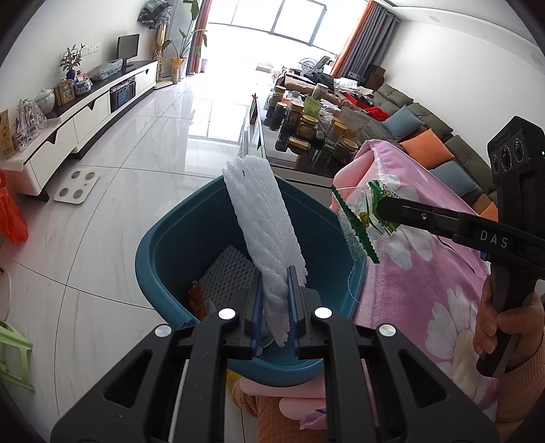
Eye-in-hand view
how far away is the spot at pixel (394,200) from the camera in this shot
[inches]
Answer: 5.6 inches
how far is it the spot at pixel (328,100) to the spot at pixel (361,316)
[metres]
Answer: 2.299 metres
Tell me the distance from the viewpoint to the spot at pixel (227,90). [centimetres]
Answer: 233.2 centimetres
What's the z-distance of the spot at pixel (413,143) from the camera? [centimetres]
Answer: 157.1 centimetres
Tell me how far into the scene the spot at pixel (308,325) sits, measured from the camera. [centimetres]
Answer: 7.4 centimetres
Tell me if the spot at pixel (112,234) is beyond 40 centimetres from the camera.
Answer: yes
